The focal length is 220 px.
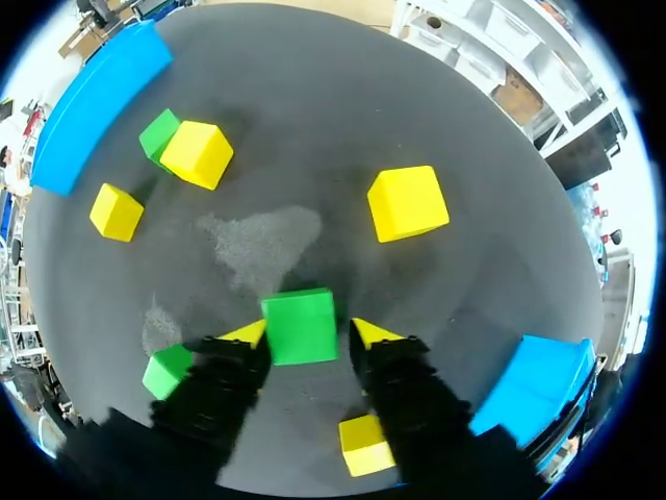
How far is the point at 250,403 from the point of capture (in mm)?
62

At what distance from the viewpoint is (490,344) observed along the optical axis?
105 millimetres

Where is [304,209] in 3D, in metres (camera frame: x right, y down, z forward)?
(-0.009, -0.018, 0.120)

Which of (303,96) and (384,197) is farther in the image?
(303,96)

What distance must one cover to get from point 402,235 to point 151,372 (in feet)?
0.503

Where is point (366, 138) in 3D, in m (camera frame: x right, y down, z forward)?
(0.029, -0.066, 0.125)

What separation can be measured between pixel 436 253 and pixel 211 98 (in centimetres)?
20.0

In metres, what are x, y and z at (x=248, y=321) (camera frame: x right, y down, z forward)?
(-0.040, 0.043, 0.112)

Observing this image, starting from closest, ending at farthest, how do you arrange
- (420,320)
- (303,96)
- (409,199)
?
(409,199), (420,320), (303,96)

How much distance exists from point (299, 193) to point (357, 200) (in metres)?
0.033

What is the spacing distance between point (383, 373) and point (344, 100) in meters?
0.161

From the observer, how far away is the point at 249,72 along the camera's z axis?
0.451 ft

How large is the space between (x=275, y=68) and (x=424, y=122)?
0.414ft

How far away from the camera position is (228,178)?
4.87 inches

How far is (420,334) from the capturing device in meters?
0.108

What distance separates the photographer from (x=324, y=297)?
8.6 centimetres

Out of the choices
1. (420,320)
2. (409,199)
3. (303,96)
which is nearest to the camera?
(409,199)

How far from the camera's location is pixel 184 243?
0.390 feet

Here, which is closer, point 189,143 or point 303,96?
point 189,143

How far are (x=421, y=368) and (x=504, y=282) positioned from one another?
0.323 feet

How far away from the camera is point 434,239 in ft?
0.379

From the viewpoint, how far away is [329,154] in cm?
12.4

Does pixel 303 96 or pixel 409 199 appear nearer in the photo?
pixel 409 199
